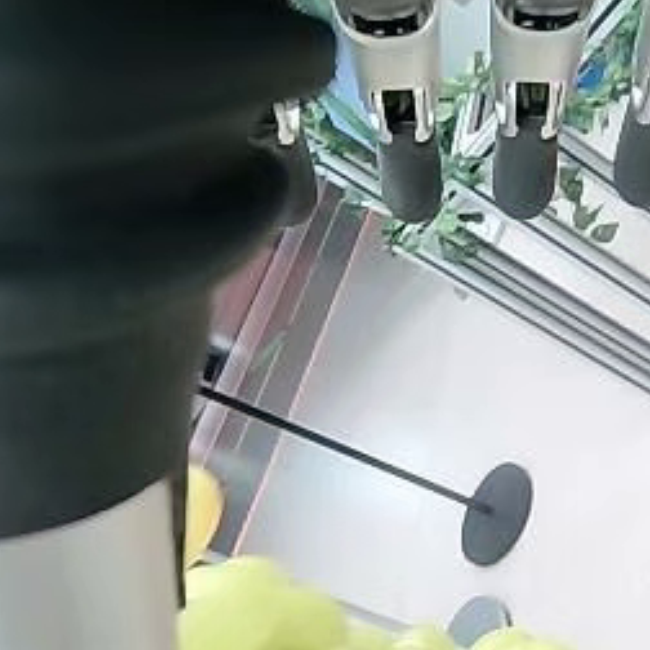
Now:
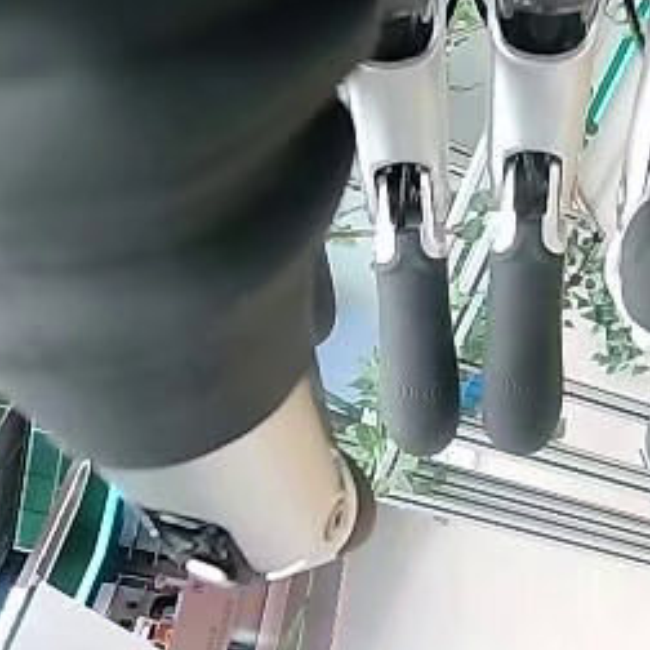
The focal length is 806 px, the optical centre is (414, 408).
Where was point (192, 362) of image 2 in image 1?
on the gripper
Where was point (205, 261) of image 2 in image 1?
on the gripper
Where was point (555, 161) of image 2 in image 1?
moved
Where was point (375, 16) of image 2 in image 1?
on the gripper
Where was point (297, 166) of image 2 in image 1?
on the gripper
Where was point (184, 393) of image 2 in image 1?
on the gripper
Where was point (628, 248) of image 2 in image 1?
moved
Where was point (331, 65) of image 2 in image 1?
on the gripper
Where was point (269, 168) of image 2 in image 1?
on the gripper
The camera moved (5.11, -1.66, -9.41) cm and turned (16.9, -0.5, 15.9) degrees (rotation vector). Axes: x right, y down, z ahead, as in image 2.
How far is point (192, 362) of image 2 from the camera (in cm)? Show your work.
Match in image 1: it moves with the camera, so can't triangulate
Depth by eye: about 6.4 cm
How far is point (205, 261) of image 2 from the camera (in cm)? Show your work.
Match in image 1: it moves with the camera, so can't triangulate
Depth by eye: about 5.9 cm
